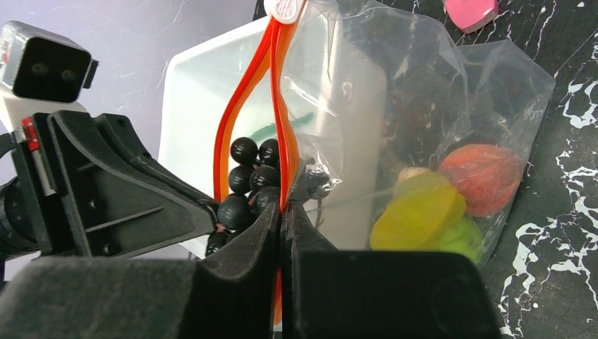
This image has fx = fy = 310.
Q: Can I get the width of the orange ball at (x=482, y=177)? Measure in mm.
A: 62 millimeters
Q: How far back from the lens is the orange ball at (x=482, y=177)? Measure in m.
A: 0.298 meters
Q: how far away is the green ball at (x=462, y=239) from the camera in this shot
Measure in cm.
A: 29.6 centimeters
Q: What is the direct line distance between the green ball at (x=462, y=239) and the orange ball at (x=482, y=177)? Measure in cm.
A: 6.4 centimeters
